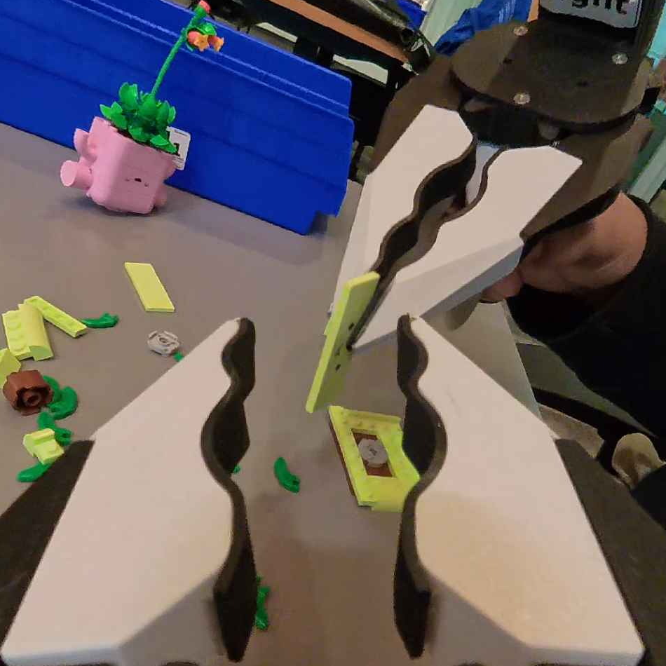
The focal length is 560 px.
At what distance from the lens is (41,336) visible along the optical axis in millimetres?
258

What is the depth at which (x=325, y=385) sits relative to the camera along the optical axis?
0.18m

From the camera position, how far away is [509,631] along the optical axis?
62 millimetres

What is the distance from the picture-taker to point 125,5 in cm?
58.8

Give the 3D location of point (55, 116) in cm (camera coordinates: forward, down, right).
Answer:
(45.0, -16.2, -21.2)

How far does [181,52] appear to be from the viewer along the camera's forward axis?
0.42 meters

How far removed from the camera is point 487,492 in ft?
0.27

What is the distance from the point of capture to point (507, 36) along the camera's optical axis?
0.23m

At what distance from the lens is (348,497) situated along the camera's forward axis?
0.836 ft

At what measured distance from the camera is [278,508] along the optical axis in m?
0.23

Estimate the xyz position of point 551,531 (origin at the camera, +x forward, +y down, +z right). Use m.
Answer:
(0.075, 0.028, 0.030)

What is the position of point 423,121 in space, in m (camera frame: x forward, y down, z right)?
(0.218, -0.077, 0.034)
